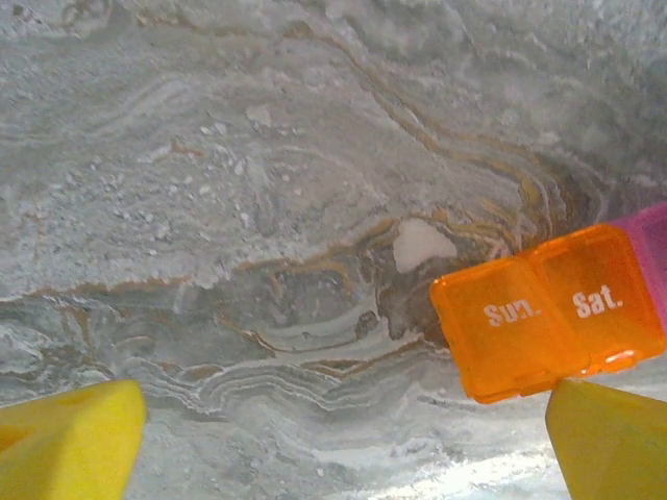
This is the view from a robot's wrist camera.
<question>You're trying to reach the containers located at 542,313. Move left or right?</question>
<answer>Going by the photo, right.</answer>
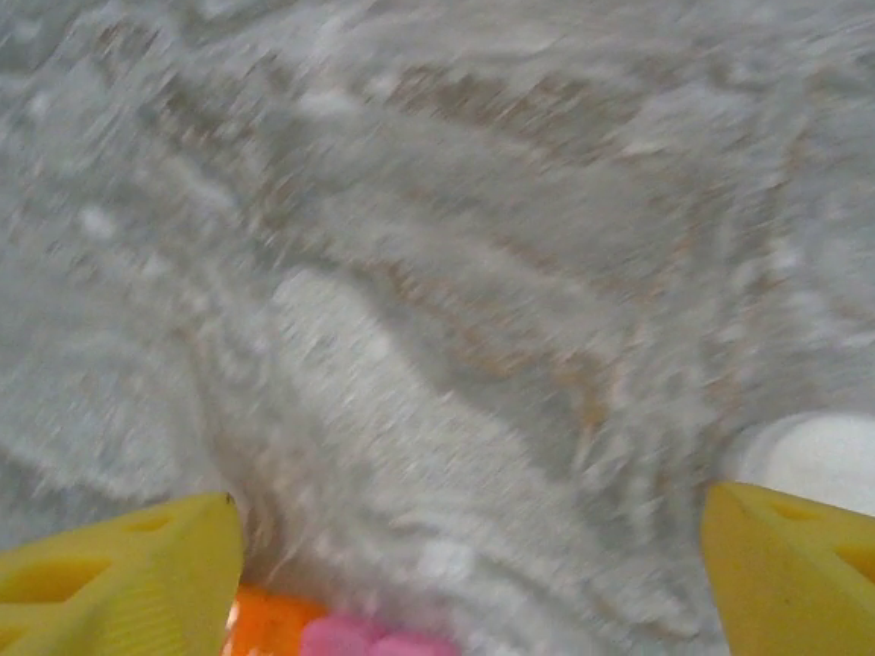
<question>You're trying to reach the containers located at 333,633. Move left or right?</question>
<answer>Going by the photo, left.</answer>
